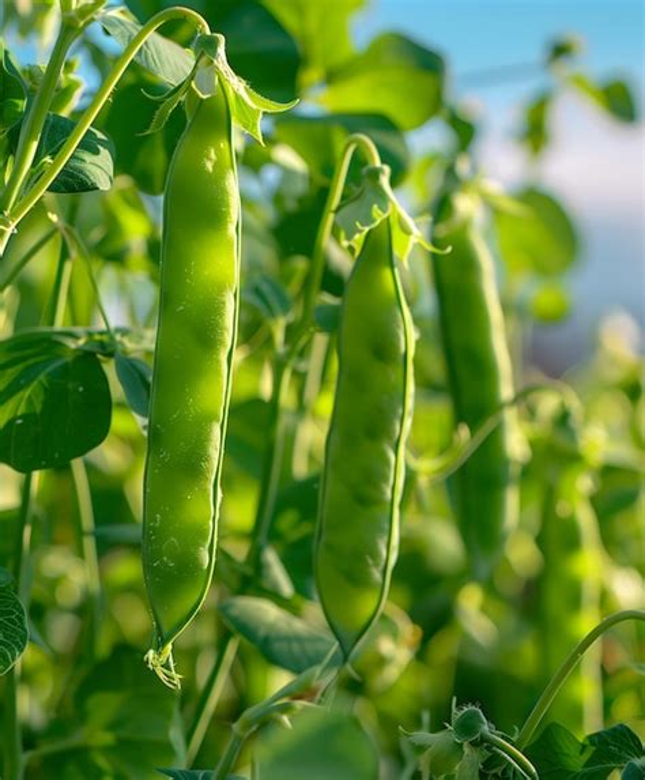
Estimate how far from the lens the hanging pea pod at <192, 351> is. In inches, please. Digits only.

11.7

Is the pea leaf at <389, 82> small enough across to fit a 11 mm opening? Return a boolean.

False

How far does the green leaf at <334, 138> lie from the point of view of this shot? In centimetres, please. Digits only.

40.9

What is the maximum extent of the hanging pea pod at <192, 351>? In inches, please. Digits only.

3.8

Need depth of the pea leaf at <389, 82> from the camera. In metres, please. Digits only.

0.423

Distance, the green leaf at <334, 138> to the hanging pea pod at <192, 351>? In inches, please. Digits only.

4.9

